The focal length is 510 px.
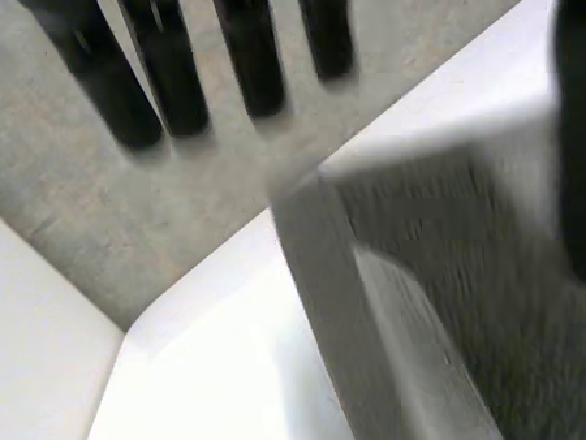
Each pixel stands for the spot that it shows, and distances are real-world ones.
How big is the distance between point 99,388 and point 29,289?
0.372 feet

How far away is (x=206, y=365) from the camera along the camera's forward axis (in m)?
0.336

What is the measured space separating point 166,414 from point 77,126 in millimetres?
325

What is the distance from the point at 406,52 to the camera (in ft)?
1.791

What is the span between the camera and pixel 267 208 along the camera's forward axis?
565 mm

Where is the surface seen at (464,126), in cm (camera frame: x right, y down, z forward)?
(12.7, -6.9, 37.2)

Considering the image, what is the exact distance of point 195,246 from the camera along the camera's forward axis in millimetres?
570

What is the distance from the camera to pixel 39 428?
366mm

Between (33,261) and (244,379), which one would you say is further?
(33,261)

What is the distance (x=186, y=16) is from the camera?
51.0 cm

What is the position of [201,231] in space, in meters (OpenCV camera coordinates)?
(-0.100, 0.012, 0.567)

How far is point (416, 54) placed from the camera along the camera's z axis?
0.547 meters

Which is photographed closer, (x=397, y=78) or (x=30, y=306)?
(x=30, y=306)

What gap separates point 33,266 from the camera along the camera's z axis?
0.510 m

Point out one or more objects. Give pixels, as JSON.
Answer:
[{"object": "towel", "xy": [578, 415]}]

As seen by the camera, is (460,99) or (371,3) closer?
(460,99)

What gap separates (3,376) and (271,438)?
25.1cm

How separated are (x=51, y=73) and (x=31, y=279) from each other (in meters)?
0.199
